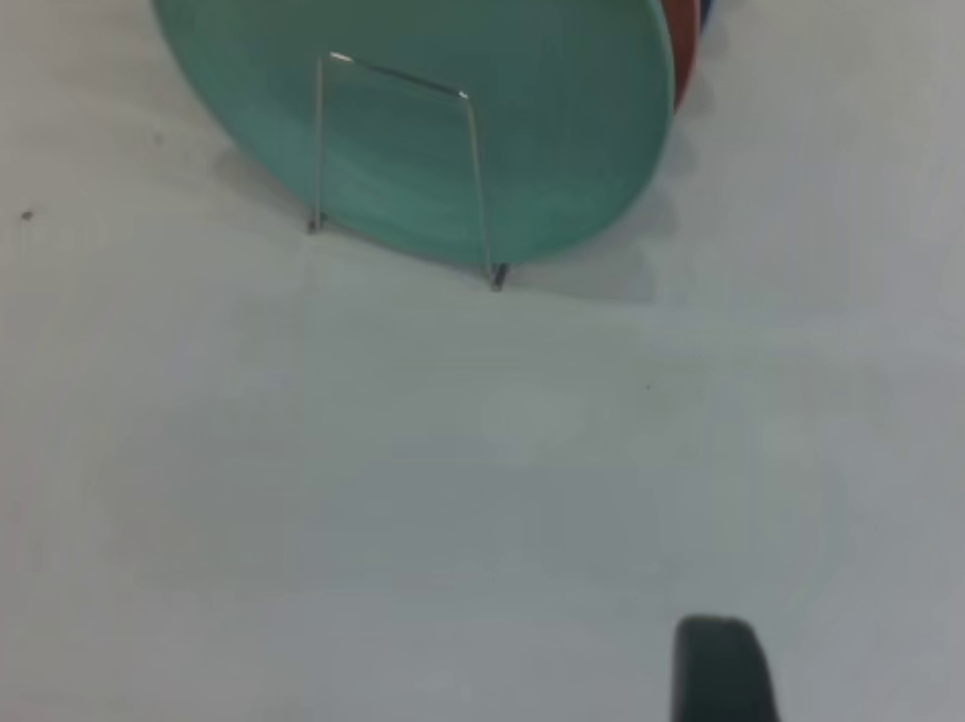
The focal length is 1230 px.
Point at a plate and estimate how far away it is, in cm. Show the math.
Position in the image: (421, 69)
Edge pixels: (199, 96), (682, 96)
Apparent size = 682 - 199 = 483 px
True size ~ 19.7 cm
Distance = focal length * true size / apparent size = 1230 * 19.7 / 483 = 50.2 cm
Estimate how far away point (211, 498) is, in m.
0.464
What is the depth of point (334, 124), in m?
0.518
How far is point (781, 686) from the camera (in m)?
0.437
